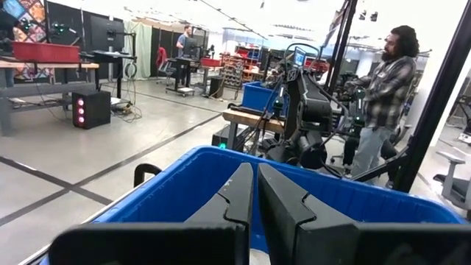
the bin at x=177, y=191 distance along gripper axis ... 12.3 inches.
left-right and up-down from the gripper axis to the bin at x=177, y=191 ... 5.1 inches left / 8.4 inches down.
